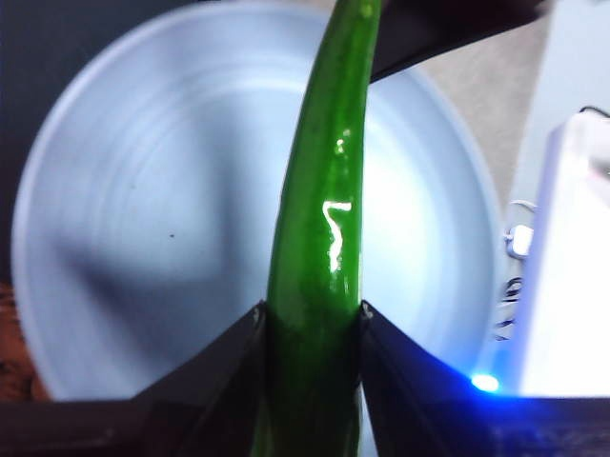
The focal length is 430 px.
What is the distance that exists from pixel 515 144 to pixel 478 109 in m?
0.042

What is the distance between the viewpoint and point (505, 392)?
30.9 centimetres

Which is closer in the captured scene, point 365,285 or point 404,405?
point 404,405

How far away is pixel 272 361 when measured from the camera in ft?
0.391

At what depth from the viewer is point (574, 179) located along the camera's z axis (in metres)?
0.365

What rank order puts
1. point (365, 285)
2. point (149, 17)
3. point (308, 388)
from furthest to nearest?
point (149, 17) → point (365, 285) → point (308, 388)

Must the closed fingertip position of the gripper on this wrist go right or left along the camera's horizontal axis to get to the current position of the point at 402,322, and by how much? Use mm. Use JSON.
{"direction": "right", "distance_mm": 57}

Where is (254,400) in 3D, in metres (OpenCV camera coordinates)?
(-0.015, 0.044, 0.112)

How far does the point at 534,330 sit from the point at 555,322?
1.9 centimetres

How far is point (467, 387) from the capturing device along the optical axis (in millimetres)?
82

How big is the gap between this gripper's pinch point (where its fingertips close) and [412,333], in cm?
16.4

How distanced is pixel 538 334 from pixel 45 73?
0.385 m

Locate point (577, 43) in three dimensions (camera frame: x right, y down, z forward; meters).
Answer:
(0.253, -0.178, 0.415)

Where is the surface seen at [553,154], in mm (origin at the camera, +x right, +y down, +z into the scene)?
(209, -65, 377)

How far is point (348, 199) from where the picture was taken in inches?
4.72

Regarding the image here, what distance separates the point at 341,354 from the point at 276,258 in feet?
0.104

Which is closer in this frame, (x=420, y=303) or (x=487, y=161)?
(x=420, y=303)

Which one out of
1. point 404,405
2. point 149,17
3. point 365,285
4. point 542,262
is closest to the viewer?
point 404,405

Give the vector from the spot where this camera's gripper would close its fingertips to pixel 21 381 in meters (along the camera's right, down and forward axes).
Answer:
(-0.149, 0.051, 0.089)

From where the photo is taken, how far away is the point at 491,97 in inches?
14.67

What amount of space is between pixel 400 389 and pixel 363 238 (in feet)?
0.602

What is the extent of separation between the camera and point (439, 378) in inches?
3.38

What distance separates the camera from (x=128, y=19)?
304mm

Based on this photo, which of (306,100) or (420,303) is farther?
(420,303)

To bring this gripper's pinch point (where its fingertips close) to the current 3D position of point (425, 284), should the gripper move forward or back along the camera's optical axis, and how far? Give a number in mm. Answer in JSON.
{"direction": "forward", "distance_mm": 155}

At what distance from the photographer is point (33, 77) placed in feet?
0.920
